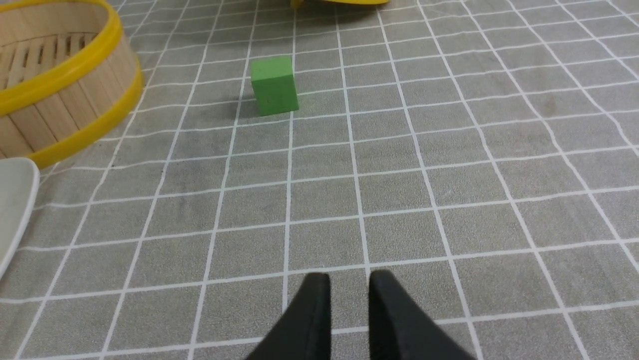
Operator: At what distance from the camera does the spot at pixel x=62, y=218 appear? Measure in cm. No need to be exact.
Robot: 33 cm
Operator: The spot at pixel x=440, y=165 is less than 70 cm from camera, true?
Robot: yes
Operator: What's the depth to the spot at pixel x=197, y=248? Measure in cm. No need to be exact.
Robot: 29 cm
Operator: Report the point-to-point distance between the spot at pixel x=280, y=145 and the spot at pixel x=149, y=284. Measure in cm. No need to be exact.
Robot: 15 cm
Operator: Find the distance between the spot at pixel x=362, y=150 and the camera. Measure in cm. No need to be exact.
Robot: 35 cm
